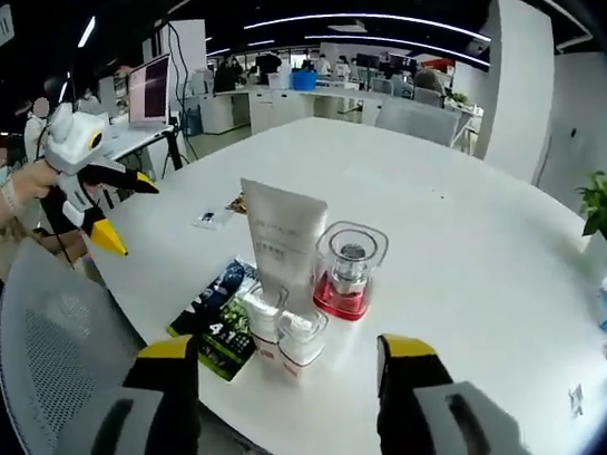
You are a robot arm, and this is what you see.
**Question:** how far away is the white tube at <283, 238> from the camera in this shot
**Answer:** Looks like 14.6 centimetres.

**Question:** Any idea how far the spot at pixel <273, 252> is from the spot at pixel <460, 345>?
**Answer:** About 26.4 centimetres, straight-line.

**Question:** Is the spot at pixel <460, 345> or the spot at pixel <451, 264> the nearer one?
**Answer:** It's the spot at pixel <460, 345>.

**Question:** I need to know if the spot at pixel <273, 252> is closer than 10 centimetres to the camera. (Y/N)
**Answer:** N

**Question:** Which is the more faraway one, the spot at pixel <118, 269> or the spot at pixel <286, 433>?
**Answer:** Farther: the spot at pixel <118, 269>

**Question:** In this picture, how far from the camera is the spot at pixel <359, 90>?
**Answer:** 291.7 centimetres, roughly.

